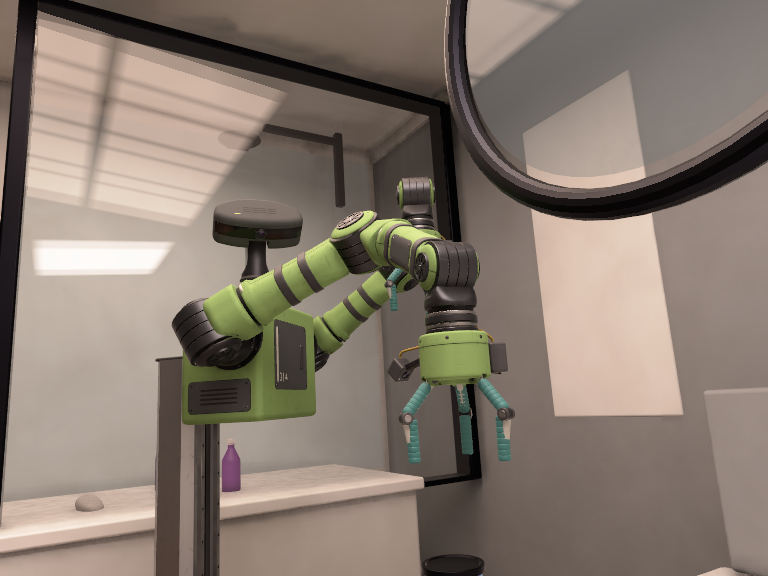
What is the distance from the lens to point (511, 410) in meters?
0.62

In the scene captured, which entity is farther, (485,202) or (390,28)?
(485,202)

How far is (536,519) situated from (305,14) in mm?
1943

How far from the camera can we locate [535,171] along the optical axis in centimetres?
203.5

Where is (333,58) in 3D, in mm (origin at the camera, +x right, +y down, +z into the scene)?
(-202, -918, 2254)

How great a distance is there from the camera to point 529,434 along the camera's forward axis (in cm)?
200.0

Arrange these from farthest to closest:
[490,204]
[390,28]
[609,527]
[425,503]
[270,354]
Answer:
[425,503] > [490,204] > [390,28] > [609,527] > [270,354]

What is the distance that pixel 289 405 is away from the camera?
110.6cm

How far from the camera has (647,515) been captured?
159.5cm

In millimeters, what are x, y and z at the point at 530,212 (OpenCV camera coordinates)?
(534, -275, 2053)

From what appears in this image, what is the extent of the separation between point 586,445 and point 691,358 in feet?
1.49

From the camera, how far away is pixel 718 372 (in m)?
1.45

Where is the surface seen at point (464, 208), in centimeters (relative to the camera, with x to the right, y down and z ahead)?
(34.1, -33.7, 238.9)

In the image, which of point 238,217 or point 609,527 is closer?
point 238,217

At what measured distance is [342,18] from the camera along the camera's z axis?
2.02 m

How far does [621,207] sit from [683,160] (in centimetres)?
117.5

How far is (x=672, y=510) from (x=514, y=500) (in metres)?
0.62

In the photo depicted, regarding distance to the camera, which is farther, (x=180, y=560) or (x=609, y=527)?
(x=609, y=527)

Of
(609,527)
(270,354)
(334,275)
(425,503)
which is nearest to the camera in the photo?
(334,275)

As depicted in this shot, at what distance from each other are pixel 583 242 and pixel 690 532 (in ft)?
2.89

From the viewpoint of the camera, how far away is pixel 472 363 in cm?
63.6

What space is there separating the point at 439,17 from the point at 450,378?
5.862 ft

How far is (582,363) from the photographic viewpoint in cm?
181.1
